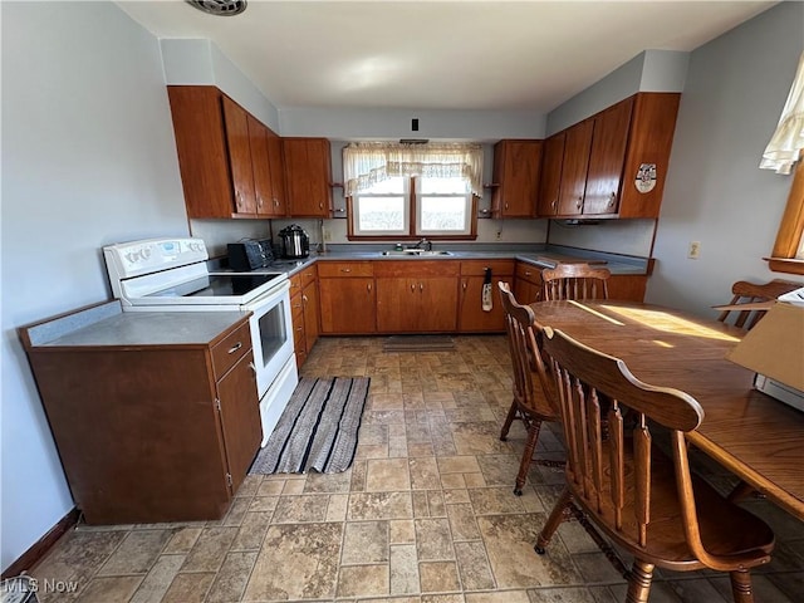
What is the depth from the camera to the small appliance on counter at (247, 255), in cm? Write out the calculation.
Opposite edges: (226, 255), (272, 255)
Actual size across the line of sight ≈ 36.1 cm
Size in the image = 272 − 226 = 46 px
Focal length ≈ 330 px
Distance = focal length × actual size / size in the image = 330 × 36.1 / 46 = 259.0 cm
